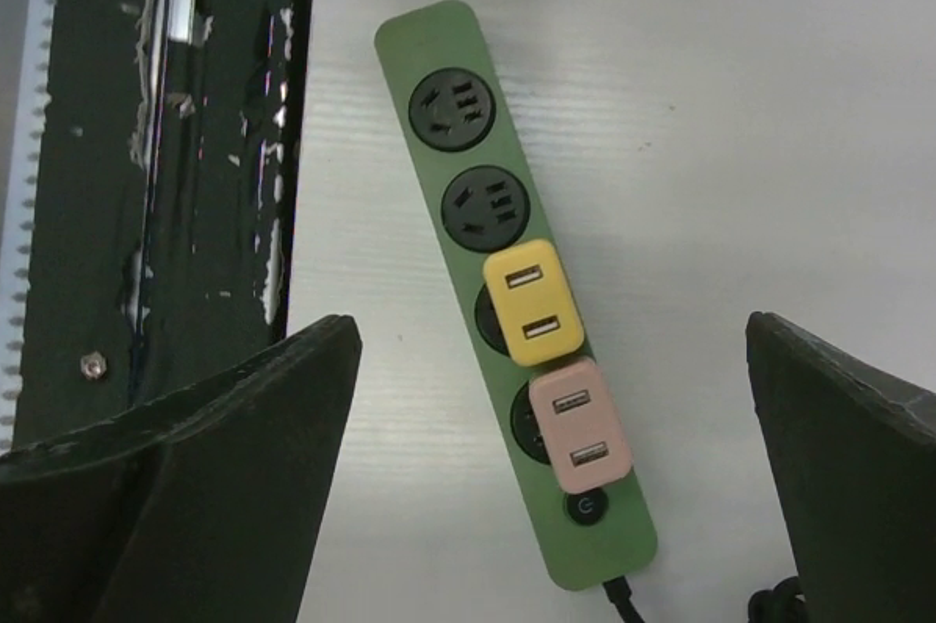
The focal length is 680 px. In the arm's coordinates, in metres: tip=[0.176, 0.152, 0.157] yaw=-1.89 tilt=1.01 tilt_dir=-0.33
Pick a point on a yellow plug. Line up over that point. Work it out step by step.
Yellow plug: at (528, 290)
Where the gripper would land: (546, 328)
Error right in the image ≈ -0.006 m
Error up in the image ≈ 0.013 m
Image right, in the arm's axes = (cos(yaw), sin(yaw)) = (cos(-1.89), sin(-1.89)) = (-0.314, -0.949)
Image up, in the arm's axes = (-sin(yaw), cos(yaw)) = (0.949, -0.314)
Move = error right * image right + error up * image up = -0.006 * (-0.314, -0.949) + 0.013 * (0.949, -0.314) = (0.014, 0.002) m
Target = tip + move = (0.176, 0.152) + (0.014, 0.002) = (0.190, 0.154) m
Length of the move = sqrt(0.014^2 + 0.002^2) = 0.014 m
Already lined up (within 0.02 m)? 0.014 < 0.02, so yes
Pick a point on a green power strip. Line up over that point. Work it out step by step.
Green power strip: at (487, 212)
Where the gripper would land: (546, 328)
Error right in the image ≈ -0.023 m
Error up in the image ≈ 0.048 m
Image right, in the arm's axes = (cos(yaw), sin(yaw)) = (cos(-1.89), sin(-1.89)) = (-0.314, -0.949)
Image up, in the arm's axes = (-sin(yaw), cos(yaw)) = (0.949, -0.314)
Move = error right * image right + error up * image up = -0.023 * (-0.314, -0.949) + 0.048 * (0.949, -0.314) = (0.053, 0.007) m
Target = tip + move = (0.176, 0.152) + (0.053, 0.007) = (0.229, 0.159) m
Length of the move = sqrt(0.053^2 + 0.007^2) = 0.053 m
Already lined up (within 0.02 m)? 0.053 >= 0.02, so no
